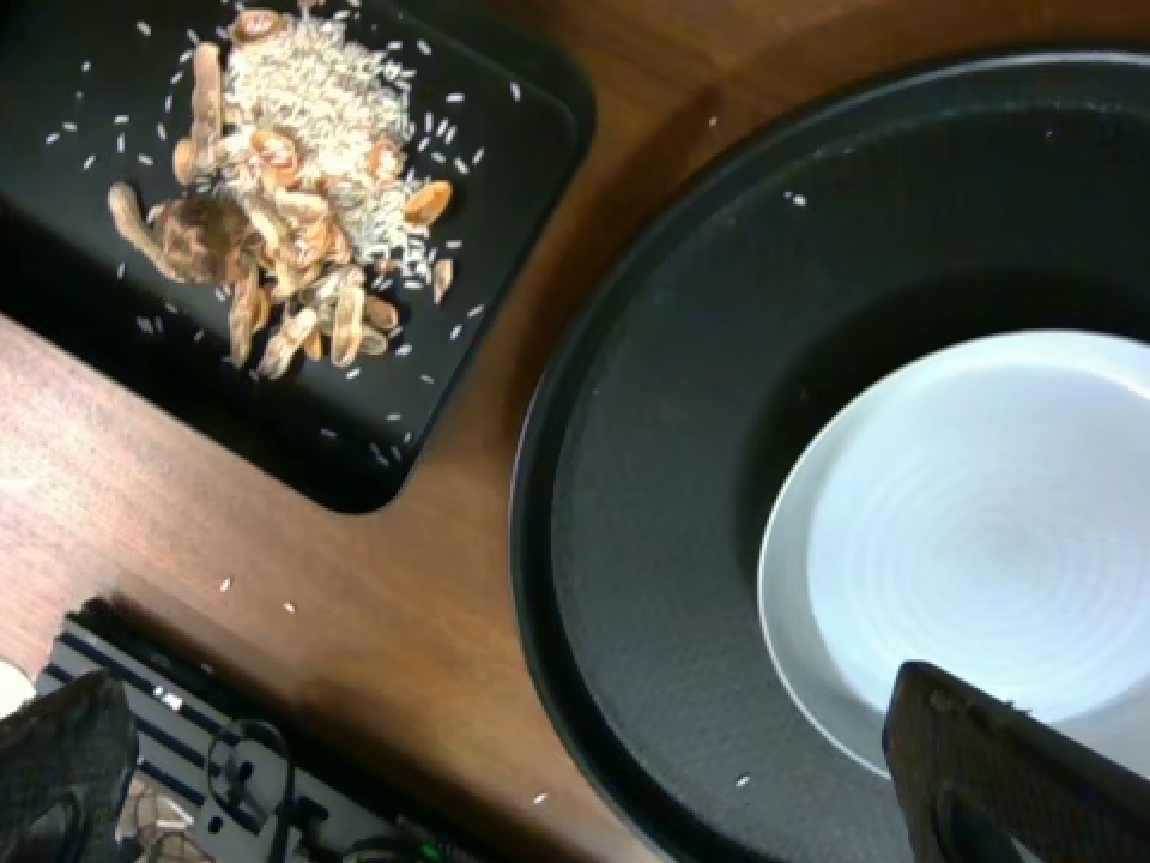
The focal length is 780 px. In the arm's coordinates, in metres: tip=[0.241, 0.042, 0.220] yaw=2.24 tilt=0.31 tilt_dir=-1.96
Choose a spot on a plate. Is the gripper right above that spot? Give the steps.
Plate: pixel (1024, 530)
Going straight down, the gripper lands at: (601, 414)
Error right in the image ≈ 0.162 m
Error up in the image ≈ -0.038 m
Image right, in the arm's axes = (cos(yaw), sin(yaw)) = (cos(2.24), sin(2.24)) = (-0.620, 0.784)
Image up, in the arm's axes = (-sin(yaw), cos(yaw)) = (-0.784, -0.620)
Move = error right · image right + error up · image up = 0.162 · (-0.620, 0.784) + (-0.038) · (-0.784, -0.620) = (-0.071, 0.151) m
Goal = tip + move = (0.241, 0.042) + (-0.071, 0.151) = (0.170, 0.193) m
Length of the move = √((-0.071)² + 0.151²) = 0.167 m
Lined up (within 0.02 m)? 0.167 ≥ 0.02, so no
